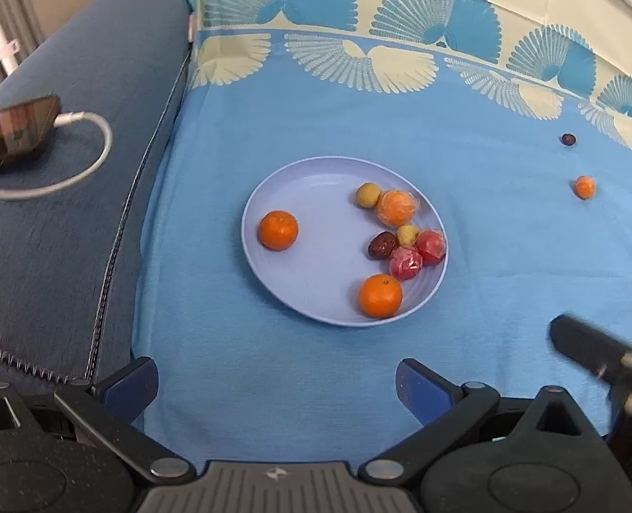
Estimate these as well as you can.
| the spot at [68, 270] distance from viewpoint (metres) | 0.216 |
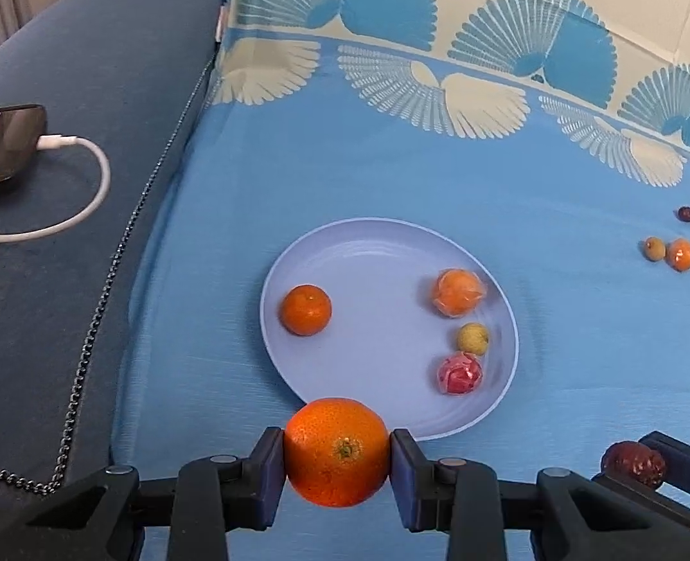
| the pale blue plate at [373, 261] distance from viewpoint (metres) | 0.407 |
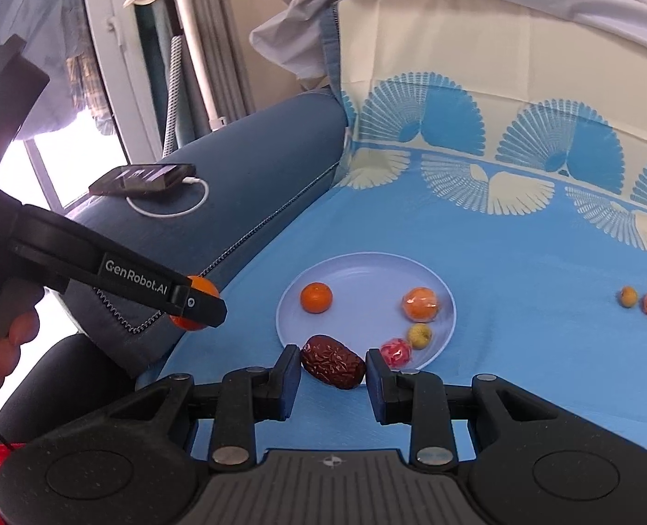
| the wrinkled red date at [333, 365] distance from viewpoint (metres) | 0.136 |
